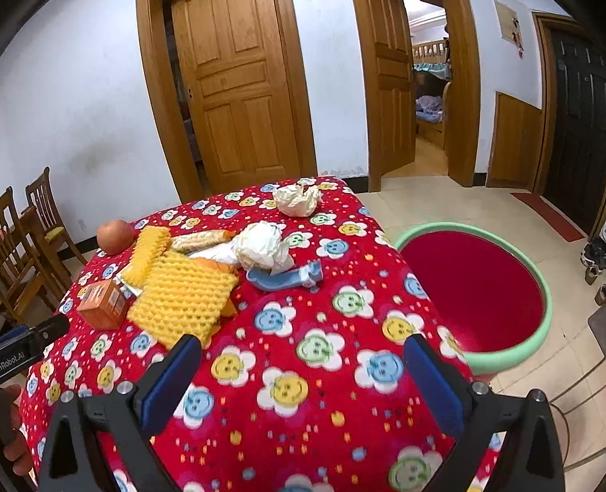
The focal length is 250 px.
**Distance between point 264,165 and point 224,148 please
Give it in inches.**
Approximately 13.8 inches.

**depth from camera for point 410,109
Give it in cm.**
Approximately 187.2 centimetres.

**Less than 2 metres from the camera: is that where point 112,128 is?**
Yep.

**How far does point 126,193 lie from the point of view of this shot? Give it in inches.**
Approximately 58.4 inches.

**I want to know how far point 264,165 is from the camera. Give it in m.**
Approximately 1.770 metres.

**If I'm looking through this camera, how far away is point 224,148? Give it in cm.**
Approximately 172.0 centimetres.

